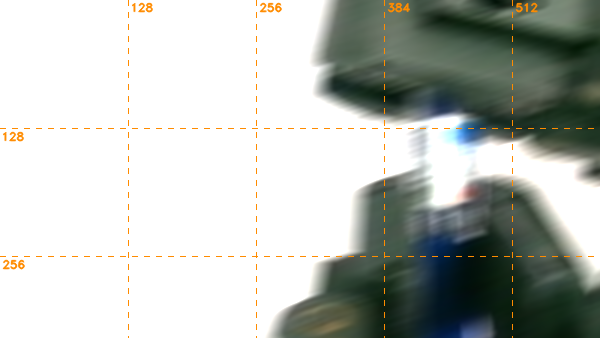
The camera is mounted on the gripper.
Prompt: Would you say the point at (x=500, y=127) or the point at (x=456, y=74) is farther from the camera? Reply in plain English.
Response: The point at (x=500, y=127) lies farther out.

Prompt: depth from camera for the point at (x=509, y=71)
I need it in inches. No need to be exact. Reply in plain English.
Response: 4 inches from the camera.

